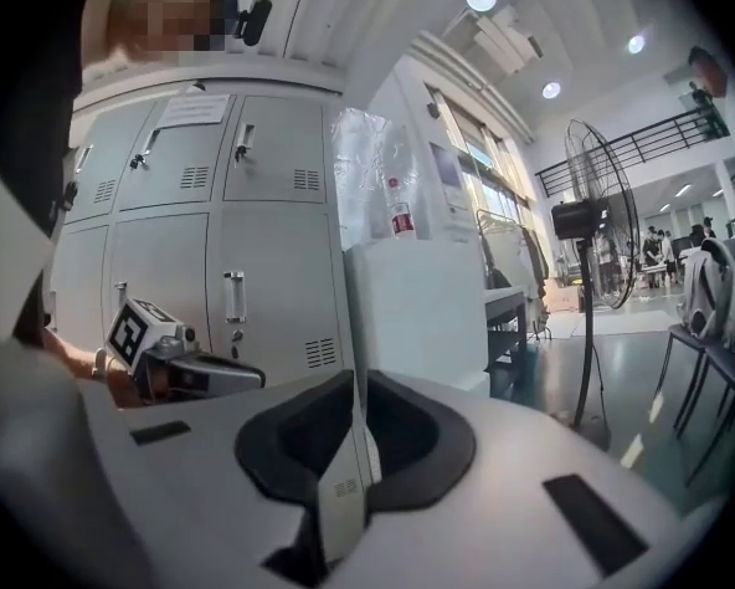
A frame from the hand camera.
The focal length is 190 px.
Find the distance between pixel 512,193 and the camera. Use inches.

114.6 inches.

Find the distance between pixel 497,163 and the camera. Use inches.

115.4 inches.

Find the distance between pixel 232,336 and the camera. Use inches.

13.1 inches.

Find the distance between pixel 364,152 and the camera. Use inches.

23.0 inches.

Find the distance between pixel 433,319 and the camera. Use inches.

20.7 inches.

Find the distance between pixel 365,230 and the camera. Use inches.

20.7 inches.

